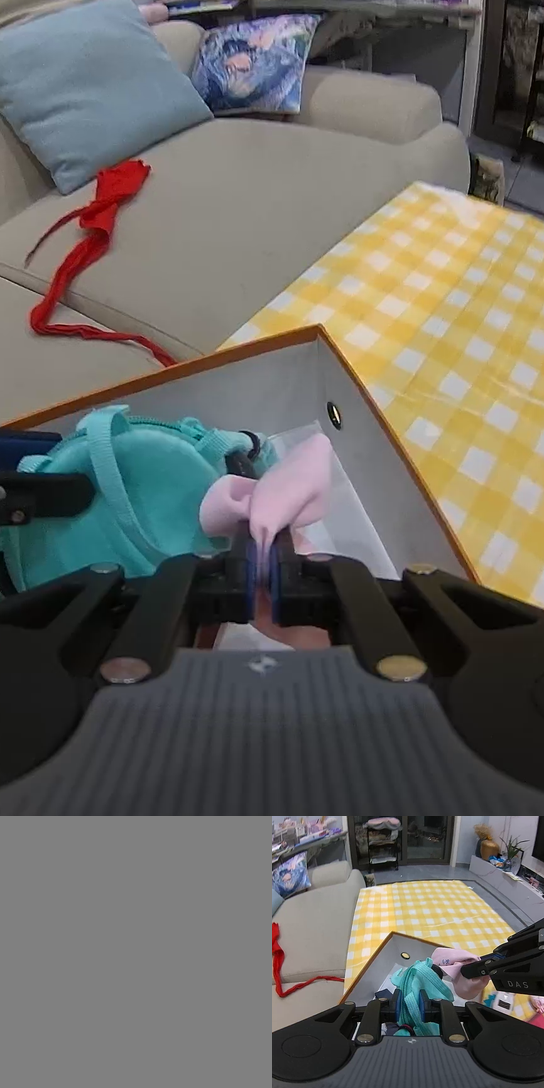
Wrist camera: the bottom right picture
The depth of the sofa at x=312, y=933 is 0.518 metres.
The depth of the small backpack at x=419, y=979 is 0.150 metres.
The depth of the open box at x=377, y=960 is 0.317 metres.
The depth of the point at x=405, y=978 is 0.152 metres.
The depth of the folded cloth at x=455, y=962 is 0.197 metres.
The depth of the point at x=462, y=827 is 1.840 metres.
